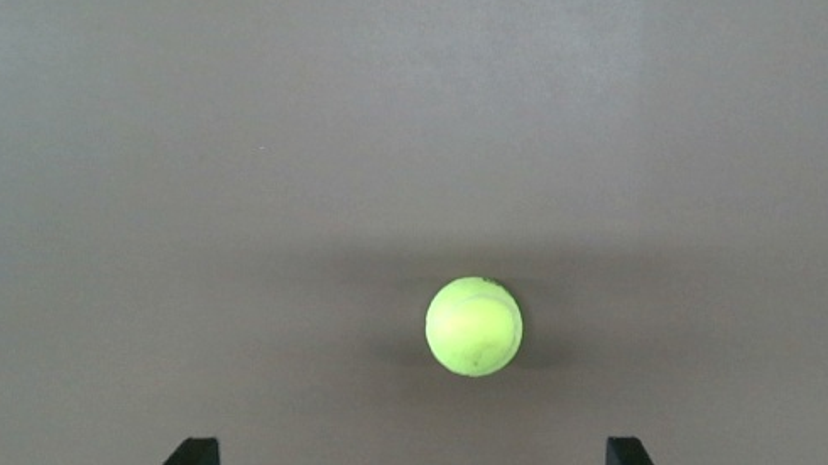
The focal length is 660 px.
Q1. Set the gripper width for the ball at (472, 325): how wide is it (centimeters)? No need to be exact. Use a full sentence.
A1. The width of the ball at (472, 325) is 7cm.

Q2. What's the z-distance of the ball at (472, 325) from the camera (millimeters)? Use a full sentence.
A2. Along the camera's viewing axis, the ball at (472, 325) is 426mm out.

